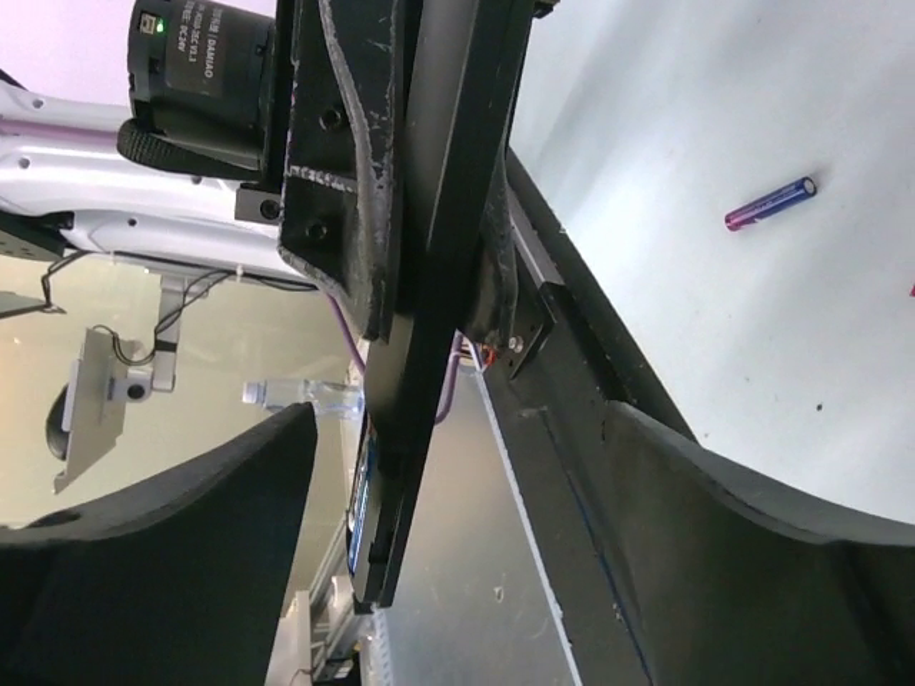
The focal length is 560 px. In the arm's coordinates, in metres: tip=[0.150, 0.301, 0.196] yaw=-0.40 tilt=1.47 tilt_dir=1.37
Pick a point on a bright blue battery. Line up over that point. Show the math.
Bright blue battery: at (792, 193)
Where the gripper would land: (867, 475)
Offset right in the picture ≈ 0.014 m (measured parallel to the ground, though from here the point appears left of the landing spot)
Offset up in the picture ≈ 0.128 m
Picture right, in the arm's axes = (cos(yaw), sin(yaw)) = (cos(-0.40), sin(-0.40)) = (0.921, -0.389)
Picture up, in the arm's axes = (-sin(yaw), cos(yaw)) = (0.389, 0.921)
Move = offset right · picture right + offset up · picture up = 0.014 · (0.921, -0.389) + 0.128 · (0.389, 0.921) = (0.063, 0.112) m
Target = tip + move = (0.150, 0.301) + (0.063, 0.112) = (0.213, 0.413) m
Distance to move = √(0.063² + 0.112²) = 0.129 m
Lined up to begin with (within 0.02 m)? 0.129 ≥ 0.02, so no
